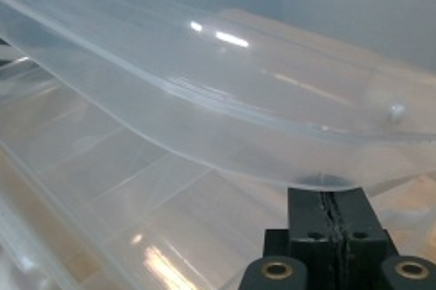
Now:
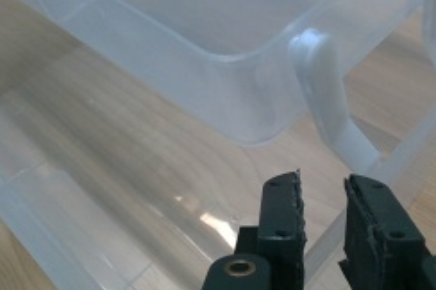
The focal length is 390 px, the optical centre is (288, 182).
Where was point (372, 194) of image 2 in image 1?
on the gripper
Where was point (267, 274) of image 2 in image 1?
on the gripper
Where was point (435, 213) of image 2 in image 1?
out of view
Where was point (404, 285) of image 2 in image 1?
on the gripper
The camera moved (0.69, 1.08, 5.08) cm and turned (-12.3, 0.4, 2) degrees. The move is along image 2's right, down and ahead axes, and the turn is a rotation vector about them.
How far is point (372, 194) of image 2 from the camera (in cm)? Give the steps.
In image 1: it moves with the camera, so can't triangulate
Depth ~ 9.4 cm
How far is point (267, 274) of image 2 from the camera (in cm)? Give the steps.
In image 1: it moves with the camera, so can't triangulate
Depth ~ 7.0 cm
